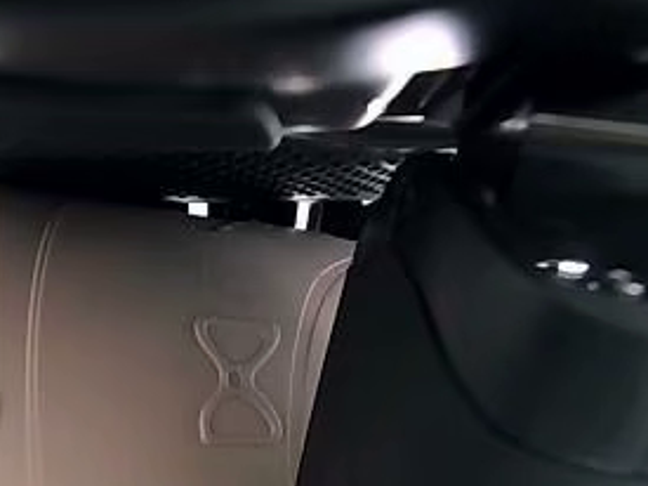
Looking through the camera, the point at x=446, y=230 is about 6.1 centimeters away.
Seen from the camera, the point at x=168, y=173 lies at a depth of 8.1 centimeters.
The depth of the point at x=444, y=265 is 6.1 centimeters.
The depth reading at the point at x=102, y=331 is 7.9 centimeters.
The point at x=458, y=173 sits 6.4 centimeters from the camera.
